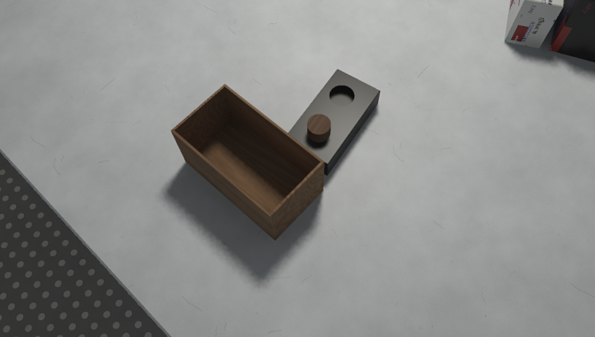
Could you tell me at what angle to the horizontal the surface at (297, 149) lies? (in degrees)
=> 90
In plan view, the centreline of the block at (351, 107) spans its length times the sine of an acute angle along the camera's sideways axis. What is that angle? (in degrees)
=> 37
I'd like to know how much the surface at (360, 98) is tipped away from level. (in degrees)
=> 0
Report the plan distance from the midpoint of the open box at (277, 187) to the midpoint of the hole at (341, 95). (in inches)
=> 4
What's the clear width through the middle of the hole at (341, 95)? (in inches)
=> 1
